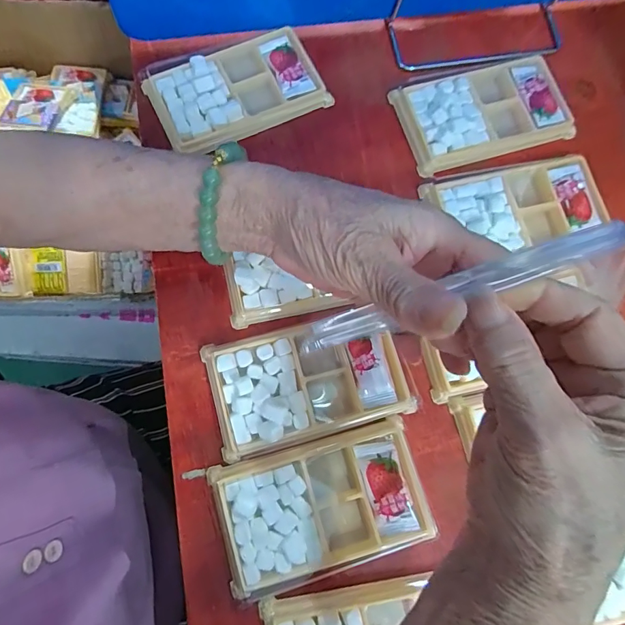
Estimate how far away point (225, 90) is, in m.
0.33
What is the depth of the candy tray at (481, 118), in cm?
34.0
